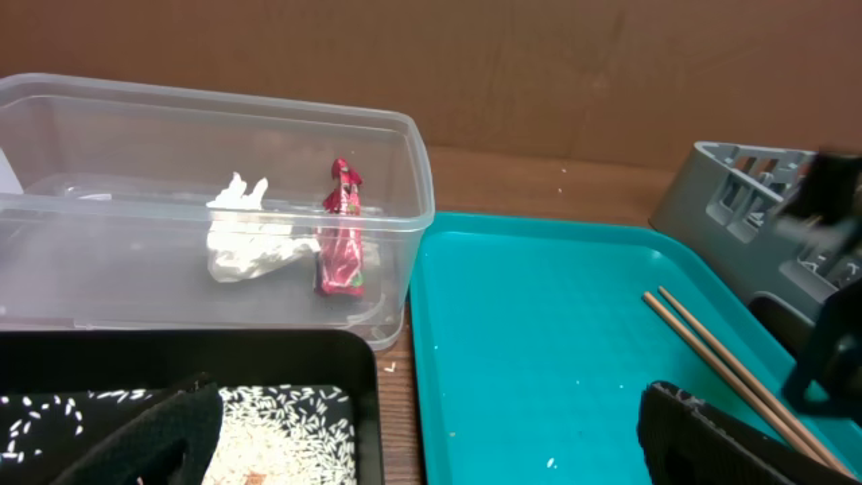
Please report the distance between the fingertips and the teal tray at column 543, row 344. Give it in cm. 25.6
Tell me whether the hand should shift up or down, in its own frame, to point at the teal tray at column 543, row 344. down
